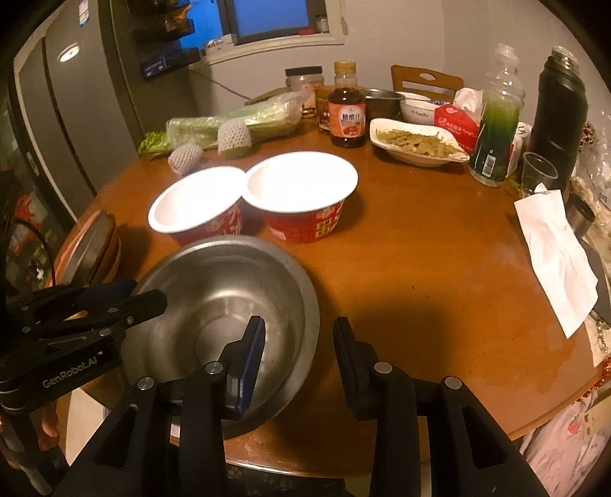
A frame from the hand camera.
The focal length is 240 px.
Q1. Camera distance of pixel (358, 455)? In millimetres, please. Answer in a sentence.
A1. It's 105 mm away.

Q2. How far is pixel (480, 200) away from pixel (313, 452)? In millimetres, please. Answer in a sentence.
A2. It comes to 340 mm.

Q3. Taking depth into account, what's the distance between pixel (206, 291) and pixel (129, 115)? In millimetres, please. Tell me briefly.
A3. roughly 1008 mm

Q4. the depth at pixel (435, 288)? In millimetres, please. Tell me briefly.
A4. Looks like 175 mm.

